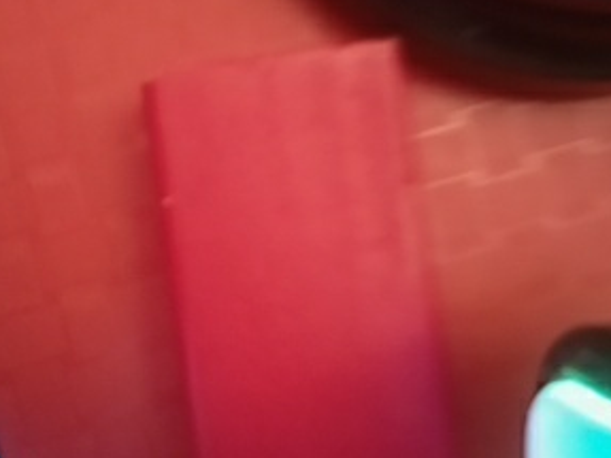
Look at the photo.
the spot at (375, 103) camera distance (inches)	3.0
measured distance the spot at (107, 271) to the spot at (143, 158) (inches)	0.6
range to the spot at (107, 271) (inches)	3.4
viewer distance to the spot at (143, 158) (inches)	3.5
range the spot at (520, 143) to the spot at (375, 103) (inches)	1.1
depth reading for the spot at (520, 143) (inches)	3.7
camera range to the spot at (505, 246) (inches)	3.7
